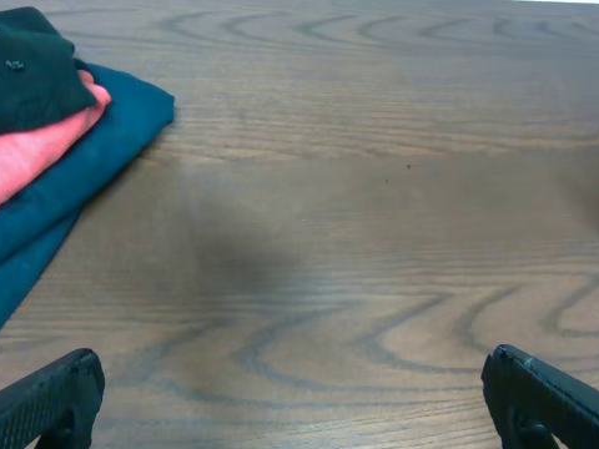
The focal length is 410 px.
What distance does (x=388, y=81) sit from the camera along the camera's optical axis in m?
0.564

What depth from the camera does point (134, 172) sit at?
43.2cm

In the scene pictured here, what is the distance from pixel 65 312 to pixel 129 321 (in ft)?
0.182

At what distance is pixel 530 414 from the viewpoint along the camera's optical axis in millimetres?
80

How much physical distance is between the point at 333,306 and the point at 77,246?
0.250m

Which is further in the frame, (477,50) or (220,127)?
(477,50)

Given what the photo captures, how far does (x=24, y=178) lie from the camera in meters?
0.320

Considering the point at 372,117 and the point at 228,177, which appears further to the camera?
the point at 372,117

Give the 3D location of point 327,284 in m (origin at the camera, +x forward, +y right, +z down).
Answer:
(0.397, 0.027, 0.059)

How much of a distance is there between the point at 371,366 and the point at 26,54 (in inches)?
14.79

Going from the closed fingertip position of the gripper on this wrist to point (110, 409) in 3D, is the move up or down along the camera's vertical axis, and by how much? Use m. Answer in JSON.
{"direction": "down", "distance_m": 0.113}

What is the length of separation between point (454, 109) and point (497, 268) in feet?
0.780

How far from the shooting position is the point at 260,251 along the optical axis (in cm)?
40.5

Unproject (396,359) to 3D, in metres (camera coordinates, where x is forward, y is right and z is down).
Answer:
(0.369, 0.088, 0.123)

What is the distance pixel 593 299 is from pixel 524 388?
0.441m

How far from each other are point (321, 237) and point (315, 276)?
4.4 centimetres

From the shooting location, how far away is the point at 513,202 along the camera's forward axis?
48.3 cm

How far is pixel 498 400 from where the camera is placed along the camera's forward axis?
91 mm

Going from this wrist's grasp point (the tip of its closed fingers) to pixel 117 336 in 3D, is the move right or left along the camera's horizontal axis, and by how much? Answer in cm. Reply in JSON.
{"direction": "left", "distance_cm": 15.5}

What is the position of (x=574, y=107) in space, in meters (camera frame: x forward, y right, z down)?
(0.591, 0.402, -0.171)

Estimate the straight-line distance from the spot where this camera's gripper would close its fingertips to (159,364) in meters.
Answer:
0.283

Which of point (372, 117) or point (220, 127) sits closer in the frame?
point (220, 127)

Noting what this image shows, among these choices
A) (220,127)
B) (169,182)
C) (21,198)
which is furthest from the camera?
(220,127)

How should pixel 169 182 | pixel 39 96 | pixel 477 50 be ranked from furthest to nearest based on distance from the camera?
pixel 477 50 > pixel 169 182 > pixel 39 96

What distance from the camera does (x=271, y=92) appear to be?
0.522 m

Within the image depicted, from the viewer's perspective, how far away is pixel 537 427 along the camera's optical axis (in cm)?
8.1

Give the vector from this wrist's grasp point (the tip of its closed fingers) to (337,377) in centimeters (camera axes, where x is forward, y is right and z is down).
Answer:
(25.8, 3.5, 9.9)
